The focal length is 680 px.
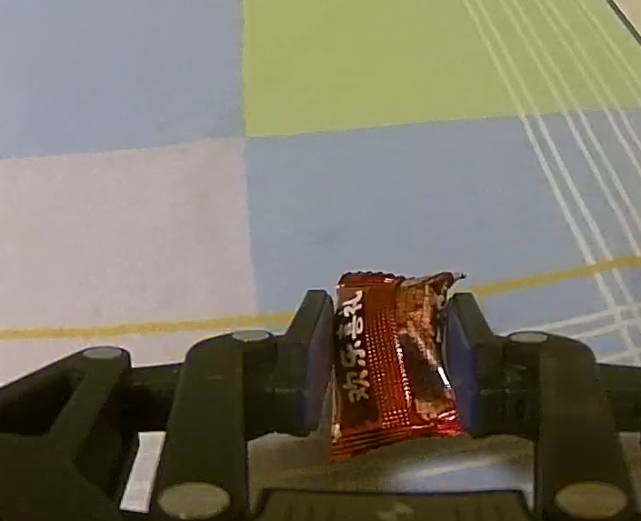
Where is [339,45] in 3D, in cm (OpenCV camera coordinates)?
(0.7, -8.5, 26.2)

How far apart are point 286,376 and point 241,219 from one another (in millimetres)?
109

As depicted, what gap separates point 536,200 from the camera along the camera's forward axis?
21.4cm

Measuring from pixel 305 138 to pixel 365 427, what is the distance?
0.379 ft

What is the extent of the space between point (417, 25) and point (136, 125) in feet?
0.41

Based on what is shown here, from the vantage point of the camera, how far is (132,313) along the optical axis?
0.19m

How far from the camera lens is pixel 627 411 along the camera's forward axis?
9.4 centimetres

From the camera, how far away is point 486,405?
4.07 inches

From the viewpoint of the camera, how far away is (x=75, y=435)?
0.08 m

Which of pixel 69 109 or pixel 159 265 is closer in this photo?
pixel 159 265

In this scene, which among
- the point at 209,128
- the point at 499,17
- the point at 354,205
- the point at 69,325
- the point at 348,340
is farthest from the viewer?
the point at 499,17

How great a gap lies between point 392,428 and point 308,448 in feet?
0.09

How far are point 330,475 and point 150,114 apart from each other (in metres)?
0.14

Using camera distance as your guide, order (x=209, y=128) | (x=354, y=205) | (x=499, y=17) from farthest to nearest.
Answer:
1. (x=499, y=17)
2. (x=209, y=128)
3. (x=354, y=205)

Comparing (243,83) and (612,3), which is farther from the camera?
(612,3)

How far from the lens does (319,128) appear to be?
0.763 ft

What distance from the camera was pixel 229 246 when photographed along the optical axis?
20.4cm

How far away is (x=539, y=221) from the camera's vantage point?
20.9 centimetres

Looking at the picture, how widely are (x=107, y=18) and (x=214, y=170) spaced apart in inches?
4.19

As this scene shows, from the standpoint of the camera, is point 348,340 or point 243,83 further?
point 243,83

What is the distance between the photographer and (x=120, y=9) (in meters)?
0.28

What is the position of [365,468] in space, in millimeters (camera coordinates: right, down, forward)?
(10, 51, 160)

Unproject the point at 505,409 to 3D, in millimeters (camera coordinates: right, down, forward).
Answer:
(28, 24, 103)
